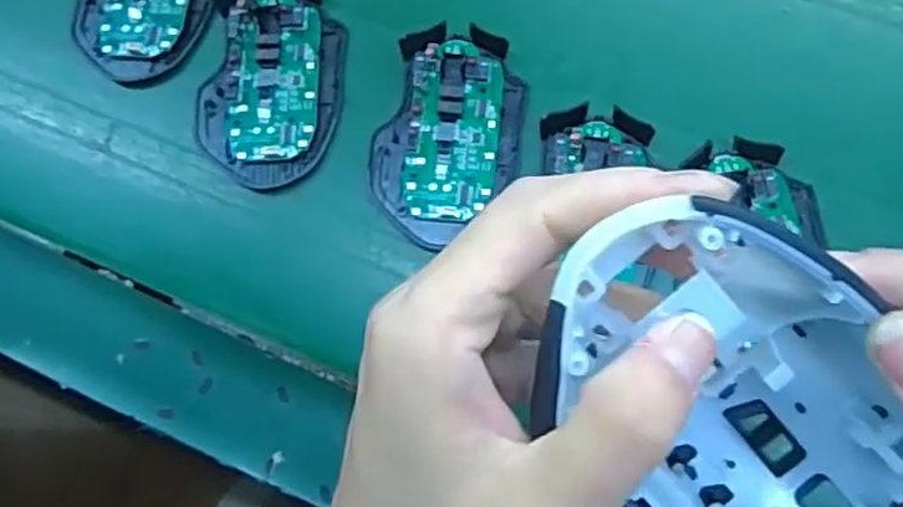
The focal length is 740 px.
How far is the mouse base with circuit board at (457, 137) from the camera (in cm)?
37.7
